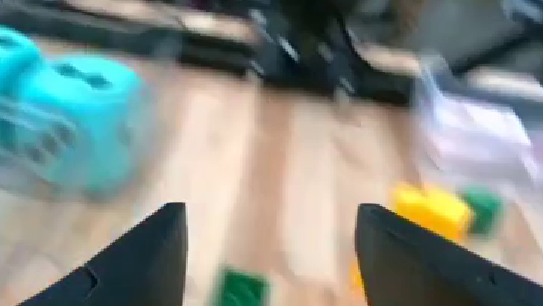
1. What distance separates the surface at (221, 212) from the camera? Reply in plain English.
Somewhere near 38.9 centimeters.
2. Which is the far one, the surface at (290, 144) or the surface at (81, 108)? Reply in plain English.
The surface at (290, 144).
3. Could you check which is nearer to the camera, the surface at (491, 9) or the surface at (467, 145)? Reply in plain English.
Going with the surface at (467, 145).
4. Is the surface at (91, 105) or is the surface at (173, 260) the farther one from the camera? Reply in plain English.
The surface at (91, 105) is farther.
